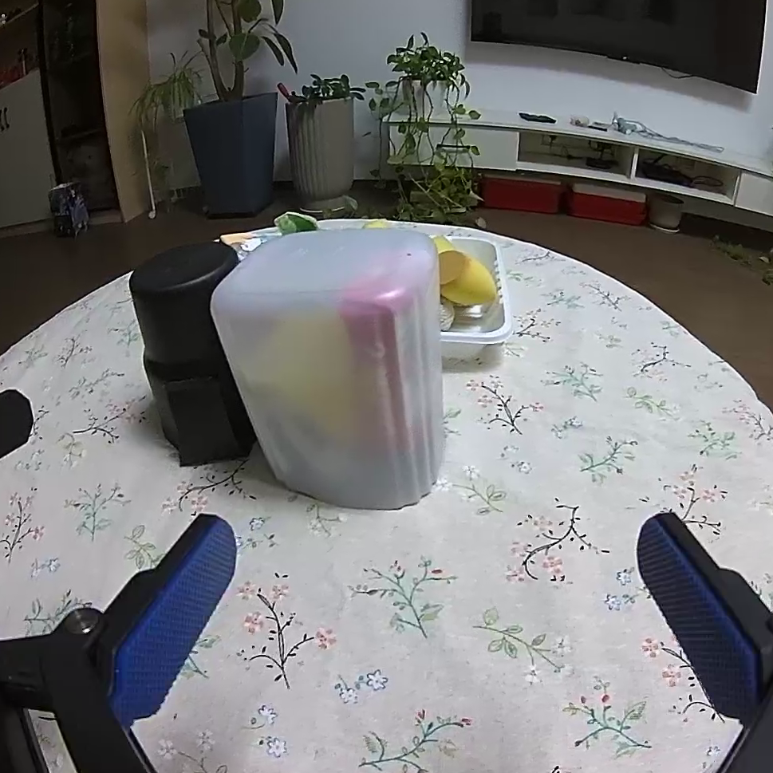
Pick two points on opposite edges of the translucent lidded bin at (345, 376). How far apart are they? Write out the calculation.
True size ≈ 14.8 cm
Edge pixels: (321, 229), (336, 505)
Apparent size = √((336 − 321)² + (505 − 229)²) = 276 px
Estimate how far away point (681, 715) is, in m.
0.16
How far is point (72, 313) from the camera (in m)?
0.42
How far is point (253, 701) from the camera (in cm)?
16.6
